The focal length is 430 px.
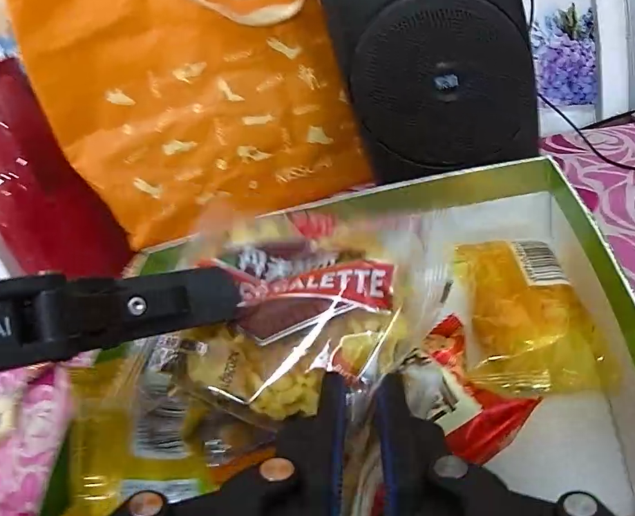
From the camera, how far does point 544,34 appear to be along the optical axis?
1.084ft

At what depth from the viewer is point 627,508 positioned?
0.400 feet

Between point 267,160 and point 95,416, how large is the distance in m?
0.249

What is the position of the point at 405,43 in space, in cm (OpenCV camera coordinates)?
(4.9, -12.7, 22.4)

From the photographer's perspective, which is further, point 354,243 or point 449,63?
point 449,63

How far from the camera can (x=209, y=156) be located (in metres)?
0.347

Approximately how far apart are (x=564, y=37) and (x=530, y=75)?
18.1 centimetres

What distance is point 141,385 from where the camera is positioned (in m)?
0.184

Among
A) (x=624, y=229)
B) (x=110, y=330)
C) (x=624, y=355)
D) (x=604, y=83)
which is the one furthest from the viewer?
(x=604, y=83)

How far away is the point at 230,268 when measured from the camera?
153 mm

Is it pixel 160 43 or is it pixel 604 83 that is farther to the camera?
pixel 604 83

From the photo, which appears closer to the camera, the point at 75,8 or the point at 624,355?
the point at 624,355

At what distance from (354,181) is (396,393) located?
1.007 feet

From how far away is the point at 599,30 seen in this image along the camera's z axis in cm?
30.9

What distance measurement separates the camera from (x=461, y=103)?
0.239 m

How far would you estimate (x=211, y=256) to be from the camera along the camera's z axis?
0.157 metres

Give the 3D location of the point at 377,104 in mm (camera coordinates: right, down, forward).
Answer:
(36, -95, 250)

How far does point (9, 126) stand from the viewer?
1.049 ft

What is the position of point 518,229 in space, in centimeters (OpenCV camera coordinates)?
(12.4, -1.8, 24.2)

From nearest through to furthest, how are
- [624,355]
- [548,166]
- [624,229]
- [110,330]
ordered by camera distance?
[110,330] < [624,355] < [548,166] < [624,229]

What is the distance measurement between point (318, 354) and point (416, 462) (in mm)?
54

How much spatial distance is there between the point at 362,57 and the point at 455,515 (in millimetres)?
239

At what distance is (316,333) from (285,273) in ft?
0.084
